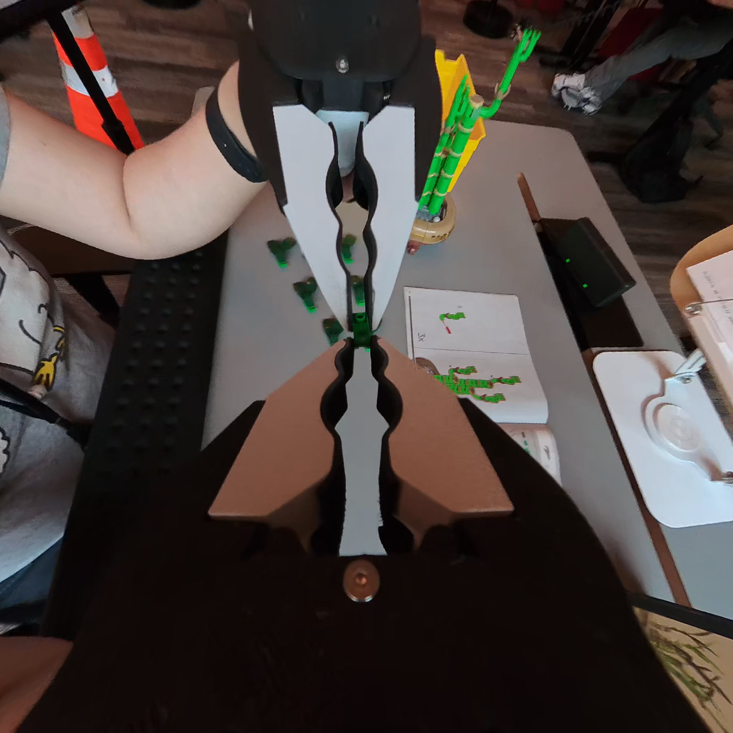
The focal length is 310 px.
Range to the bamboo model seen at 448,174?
380 mm

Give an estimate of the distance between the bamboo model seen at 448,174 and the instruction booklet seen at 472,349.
221 mm

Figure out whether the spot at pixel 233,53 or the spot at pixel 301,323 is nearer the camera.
the spot at pixel 301,323

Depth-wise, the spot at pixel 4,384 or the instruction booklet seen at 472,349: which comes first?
the spot at pixel 4,384

